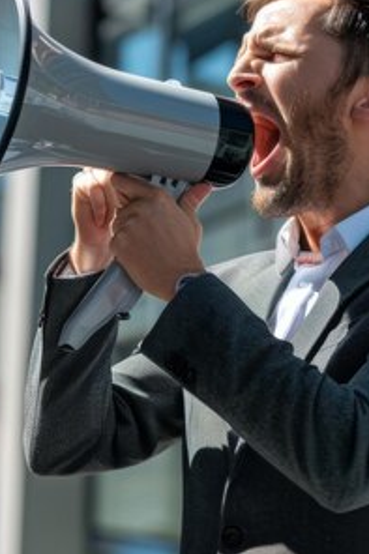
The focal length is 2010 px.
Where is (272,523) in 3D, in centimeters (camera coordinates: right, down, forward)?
(10, 28, 232)

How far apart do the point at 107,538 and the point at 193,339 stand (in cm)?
1055

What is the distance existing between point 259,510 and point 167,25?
1014cm

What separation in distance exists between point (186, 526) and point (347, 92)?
602 millimetres

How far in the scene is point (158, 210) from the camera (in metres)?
2.34

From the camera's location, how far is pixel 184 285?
2.29 meters

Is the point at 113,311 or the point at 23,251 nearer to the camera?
the point at 113,311

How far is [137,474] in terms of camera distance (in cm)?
1247

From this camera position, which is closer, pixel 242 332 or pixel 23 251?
pixel 242 332

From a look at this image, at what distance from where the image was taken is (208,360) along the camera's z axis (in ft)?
7.30

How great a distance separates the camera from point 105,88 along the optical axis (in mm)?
2352

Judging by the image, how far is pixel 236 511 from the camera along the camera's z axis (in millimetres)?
2343

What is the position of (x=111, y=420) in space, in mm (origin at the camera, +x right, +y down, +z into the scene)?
(-93, 183, 2586)

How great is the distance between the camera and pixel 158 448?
270 cm

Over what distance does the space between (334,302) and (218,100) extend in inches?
11.4

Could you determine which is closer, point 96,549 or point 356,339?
point 356,339

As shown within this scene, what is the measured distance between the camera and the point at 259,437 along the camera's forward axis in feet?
7.19

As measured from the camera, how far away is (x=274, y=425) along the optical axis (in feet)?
7.14

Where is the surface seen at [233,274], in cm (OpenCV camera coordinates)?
(7, 0, 277)

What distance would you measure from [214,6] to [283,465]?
9.78 m

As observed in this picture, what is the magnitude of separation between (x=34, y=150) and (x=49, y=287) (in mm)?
171
